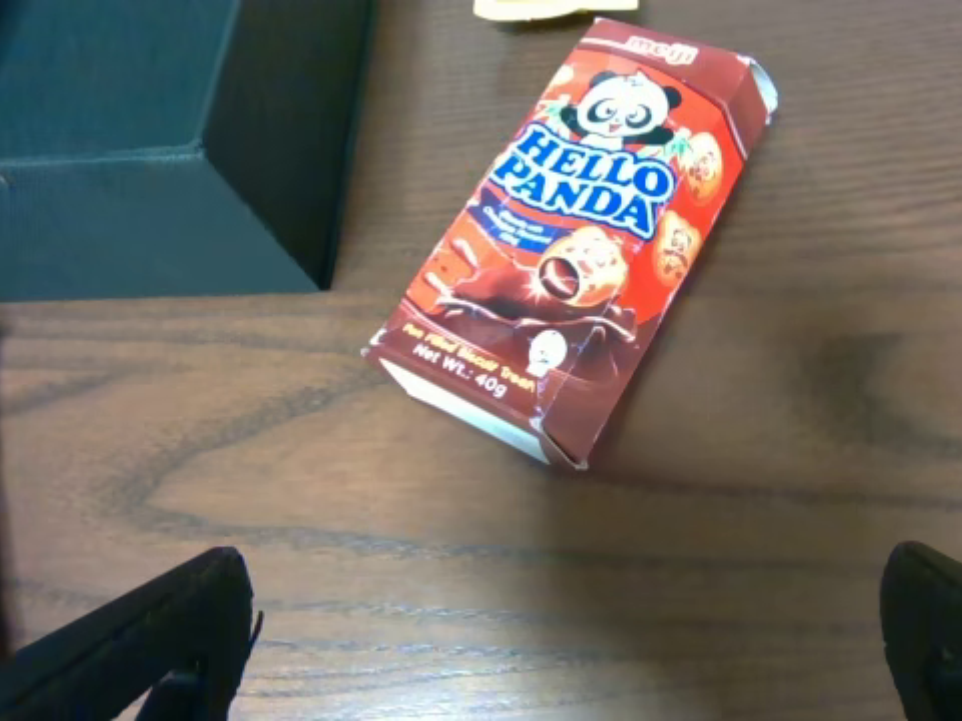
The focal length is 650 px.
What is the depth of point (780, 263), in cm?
22.8
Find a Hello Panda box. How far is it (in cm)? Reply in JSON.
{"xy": [514, 337], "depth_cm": 17.8}
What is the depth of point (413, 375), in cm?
18.2
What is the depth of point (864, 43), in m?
0.263
